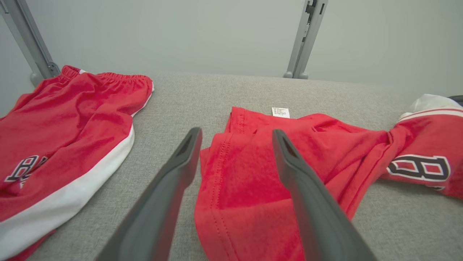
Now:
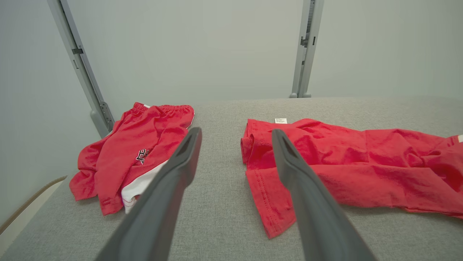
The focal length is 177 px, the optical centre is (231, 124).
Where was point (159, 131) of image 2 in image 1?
[85, 116]
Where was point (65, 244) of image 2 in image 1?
out of view
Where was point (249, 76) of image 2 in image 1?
[239, 45]
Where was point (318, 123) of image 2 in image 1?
[335, 122]
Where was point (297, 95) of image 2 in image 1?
[292, 75]
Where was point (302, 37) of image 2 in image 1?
[308, 3]
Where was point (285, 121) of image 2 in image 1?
[287, 113]
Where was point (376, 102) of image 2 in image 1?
[396, 95]
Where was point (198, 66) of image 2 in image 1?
[175, 25]
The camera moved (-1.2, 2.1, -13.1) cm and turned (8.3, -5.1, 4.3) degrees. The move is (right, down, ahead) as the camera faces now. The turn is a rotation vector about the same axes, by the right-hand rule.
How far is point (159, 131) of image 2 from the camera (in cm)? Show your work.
Same point in image 1: (85, 116)
Lens distortion: small
Corrected for the turn = (85, 116) rotated by (-8.3, 5.1, -4.3) degrees = (109, 151)
Disparity in x = 109 − 159 = -50 px
Pixels from centre = 109 − 231 = -122 px
Depth = (focal length × move right − pixels from centre × move ahead) ÷ disparity = (177 × (-1.2) − (-122) × (-13.1)) ÷ (-50) = (-212.4 − 1598.2) ÷ (-50) = -1810.6 ÷ (-50) = 36.2 cm
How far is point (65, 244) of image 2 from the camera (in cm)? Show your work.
Same point in image 1: out of view, so can't triangulate
Depth ≈ 19.9 cm
